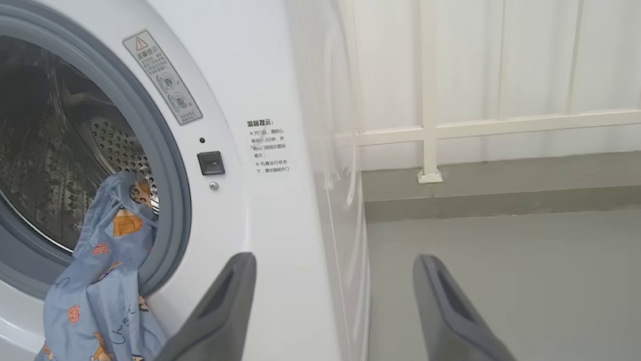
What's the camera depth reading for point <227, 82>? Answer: 32.5 cm.
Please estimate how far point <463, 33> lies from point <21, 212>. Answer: 110.3 cm.
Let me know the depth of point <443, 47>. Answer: 117.0 cm.
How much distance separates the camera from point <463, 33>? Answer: 114.7 cm.
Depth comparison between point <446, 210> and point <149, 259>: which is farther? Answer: Point <446, 210>.
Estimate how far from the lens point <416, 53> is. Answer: 118.1 cm.
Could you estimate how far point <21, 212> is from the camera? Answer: 53.6 cm.
